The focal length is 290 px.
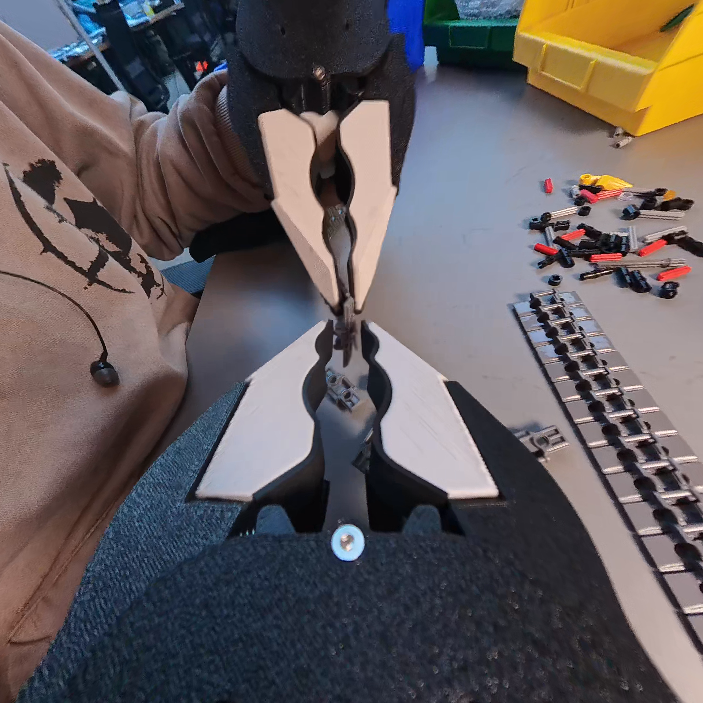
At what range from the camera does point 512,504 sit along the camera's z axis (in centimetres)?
6.1

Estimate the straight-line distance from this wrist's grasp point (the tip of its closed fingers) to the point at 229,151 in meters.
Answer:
0.212

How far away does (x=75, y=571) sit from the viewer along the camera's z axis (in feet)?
0.579

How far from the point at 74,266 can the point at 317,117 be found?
194mm

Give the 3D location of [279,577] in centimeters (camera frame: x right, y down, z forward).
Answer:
(-1.1, 3.6, 4.7)

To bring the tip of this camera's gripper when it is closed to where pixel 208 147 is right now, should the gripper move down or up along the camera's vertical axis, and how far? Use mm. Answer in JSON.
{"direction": "up", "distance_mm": 163}

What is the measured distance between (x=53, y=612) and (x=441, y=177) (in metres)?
0.446

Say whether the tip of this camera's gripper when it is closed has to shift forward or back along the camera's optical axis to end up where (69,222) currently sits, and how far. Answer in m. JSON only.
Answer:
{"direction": "forward", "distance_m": 0.078}

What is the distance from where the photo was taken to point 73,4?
2.492 meters

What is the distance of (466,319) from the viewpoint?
0.206m

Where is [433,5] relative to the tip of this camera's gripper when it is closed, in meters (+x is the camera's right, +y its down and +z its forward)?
(0.124, -0.509, 0.294)

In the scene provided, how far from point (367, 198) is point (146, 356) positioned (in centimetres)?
19.0

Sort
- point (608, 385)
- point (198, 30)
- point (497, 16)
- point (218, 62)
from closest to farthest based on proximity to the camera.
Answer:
point (608, 385), point (497, 16), point (198, 30), point (218, 62)

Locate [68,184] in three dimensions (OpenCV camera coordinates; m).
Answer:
(-0.225, -0.133, 0.235)

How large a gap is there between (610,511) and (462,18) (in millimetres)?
609

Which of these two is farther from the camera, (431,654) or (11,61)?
(11,61)

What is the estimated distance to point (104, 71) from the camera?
91.70 inches

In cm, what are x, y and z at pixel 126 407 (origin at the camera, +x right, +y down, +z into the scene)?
(-15.2, 3.8, 19.9)

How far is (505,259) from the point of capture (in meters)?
0.226

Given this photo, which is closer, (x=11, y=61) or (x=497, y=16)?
(x=11, y=61)

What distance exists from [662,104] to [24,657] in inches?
22.33

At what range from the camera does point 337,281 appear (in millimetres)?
152

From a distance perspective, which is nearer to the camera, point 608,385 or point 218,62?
point 608,385

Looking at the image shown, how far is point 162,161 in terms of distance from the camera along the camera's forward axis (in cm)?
28.1

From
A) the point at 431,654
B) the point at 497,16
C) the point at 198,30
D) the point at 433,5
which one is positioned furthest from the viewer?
the point at 198,30

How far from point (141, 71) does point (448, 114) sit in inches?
151.57

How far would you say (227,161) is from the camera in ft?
0.851
